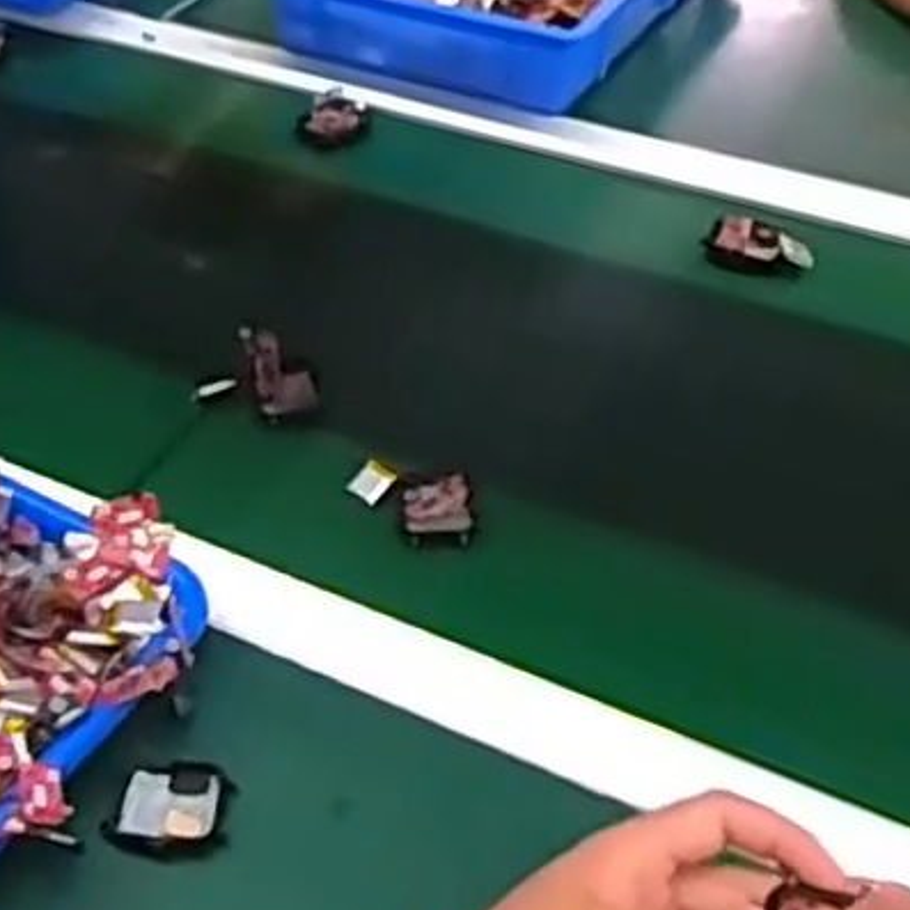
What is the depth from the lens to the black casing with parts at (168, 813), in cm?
57.1
